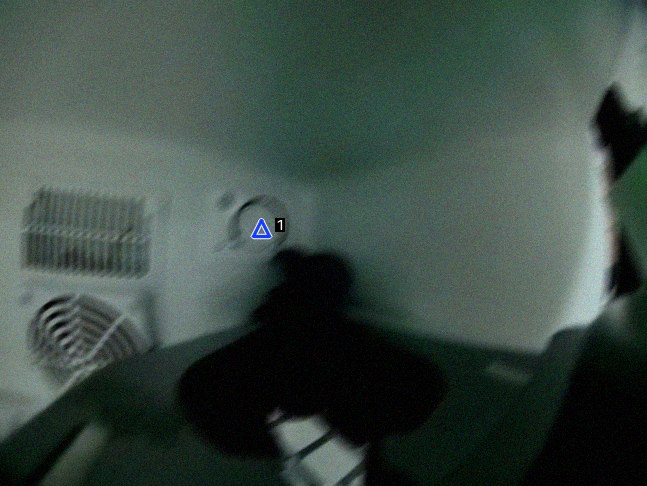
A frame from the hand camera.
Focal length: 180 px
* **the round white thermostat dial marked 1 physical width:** 1.4 in
